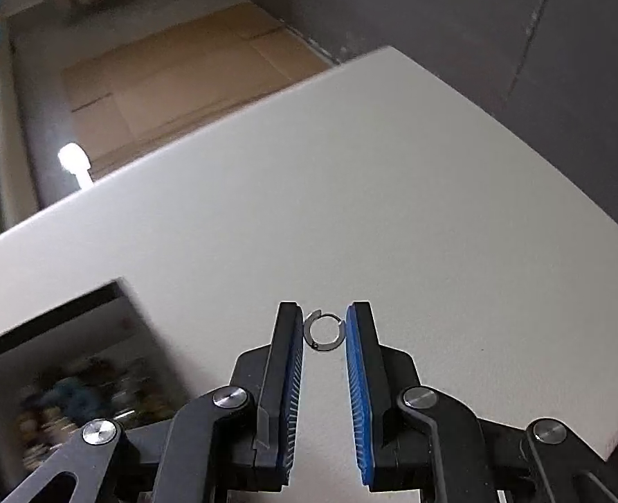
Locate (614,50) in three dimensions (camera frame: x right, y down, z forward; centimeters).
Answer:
(43.8, -27.4, 44.3)

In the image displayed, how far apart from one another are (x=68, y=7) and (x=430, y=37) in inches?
50.19

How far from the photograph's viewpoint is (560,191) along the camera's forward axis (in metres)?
0.285

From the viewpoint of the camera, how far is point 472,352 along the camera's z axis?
22.9 centimetres

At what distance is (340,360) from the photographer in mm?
229

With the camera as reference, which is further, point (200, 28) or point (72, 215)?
point (200, 28)

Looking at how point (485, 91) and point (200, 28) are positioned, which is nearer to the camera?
point (485, 91)

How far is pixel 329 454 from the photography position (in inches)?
7.92

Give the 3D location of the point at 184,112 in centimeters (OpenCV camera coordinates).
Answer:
(-30.5, -33.0, 96.5)

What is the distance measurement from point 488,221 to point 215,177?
0.193 m

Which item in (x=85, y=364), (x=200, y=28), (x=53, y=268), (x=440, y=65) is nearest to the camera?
(x=85, y=364)

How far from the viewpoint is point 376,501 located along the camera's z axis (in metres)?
0.187

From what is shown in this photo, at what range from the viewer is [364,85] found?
34.4 centimetres

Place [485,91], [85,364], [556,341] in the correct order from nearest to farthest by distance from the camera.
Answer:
[85,364], [556,341], [485,91]

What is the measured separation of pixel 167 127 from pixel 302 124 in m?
0.729

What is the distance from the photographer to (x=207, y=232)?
26.9cm

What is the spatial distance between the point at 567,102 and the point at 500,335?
0.531 meters

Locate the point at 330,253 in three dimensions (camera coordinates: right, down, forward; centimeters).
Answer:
(1.3, 0.1, 26.3)

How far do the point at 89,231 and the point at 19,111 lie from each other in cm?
106.7

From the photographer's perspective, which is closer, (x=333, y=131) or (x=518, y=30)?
(x=333, y=131)

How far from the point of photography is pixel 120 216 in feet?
0.896

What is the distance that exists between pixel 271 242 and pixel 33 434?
7.12 inches

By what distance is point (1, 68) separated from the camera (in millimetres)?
735
